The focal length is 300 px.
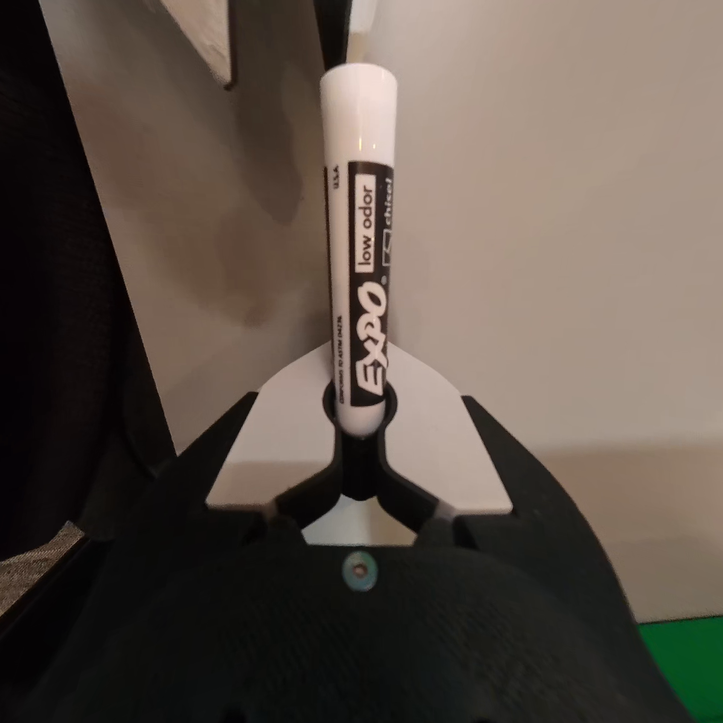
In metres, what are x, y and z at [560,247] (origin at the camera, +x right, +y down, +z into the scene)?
(0.096, -0.055, 0.147)

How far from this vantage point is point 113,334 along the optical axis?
16.6cm

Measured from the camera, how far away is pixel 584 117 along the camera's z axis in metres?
0.13

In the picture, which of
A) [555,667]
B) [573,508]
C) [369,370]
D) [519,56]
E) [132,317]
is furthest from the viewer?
[132,317]

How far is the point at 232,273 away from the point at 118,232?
0.166 feet

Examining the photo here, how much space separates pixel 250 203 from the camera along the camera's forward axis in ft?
0.44

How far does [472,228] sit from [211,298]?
128mm

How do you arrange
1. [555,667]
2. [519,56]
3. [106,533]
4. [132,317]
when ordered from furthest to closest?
[106,533], [132,317], [519,56], [555,667]

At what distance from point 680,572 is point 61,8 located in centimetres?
43.5

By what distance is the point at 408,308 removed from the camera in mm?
150

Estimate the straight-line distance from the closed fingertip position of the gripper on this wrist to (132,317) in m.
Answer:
0.13

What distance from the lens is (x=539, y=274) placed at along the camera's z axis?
0.15 meters

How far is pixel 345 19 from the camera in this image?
0.07 m

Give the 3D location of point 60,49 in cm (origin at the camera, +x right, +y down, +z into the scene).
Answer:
(-11.7, -12.1, 11.8)

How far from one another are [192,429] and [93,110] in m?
0.14

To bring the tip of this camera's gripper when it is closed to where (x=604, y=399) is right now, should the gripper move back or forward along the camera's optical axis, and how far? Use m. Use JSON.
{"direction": "forward", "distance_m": 0.022}

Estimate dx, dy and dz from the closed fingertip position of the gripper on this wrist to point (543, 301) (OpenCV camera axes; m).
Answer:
(0.092, -0.023, 0.007)

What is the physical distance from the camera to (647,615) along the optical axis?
0.21 metres

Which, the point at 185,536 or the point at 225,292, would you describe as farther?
the point at 225,292

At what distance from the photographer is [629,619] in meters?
0.05

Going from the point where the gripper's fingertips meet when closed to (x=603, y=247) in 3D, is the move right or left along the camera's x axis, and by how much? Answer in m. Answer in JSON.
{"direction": "right", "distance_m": 0.118}

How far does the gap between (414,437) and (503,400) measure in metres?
0.10

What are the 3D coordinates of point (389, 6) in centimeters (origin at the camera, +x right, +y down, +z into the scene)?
(1.1, -14.1, 12.0)

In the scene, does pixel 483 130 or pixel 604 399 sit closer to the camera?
pixel 483 130

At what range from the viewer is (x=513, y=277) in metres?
0.15

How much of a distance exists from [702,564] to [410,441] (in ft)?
0.89

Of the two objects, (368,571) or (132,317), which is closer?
(368,571)
